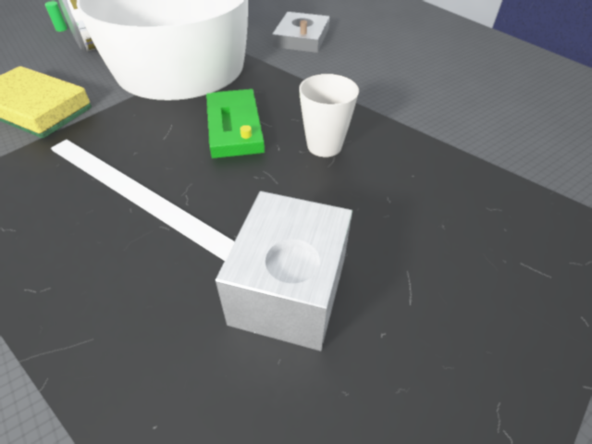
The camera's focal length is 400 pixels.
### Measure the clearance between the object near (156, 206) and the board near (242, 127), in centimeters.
7.4

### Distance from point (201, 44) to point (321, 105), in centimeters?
18.0

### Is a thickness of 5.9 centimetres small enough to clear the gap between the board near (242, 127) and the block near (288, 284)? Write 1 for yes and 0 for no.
1

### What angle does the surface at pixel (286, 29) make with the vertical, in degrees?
90

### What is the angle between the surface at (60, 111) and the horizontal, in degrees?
90

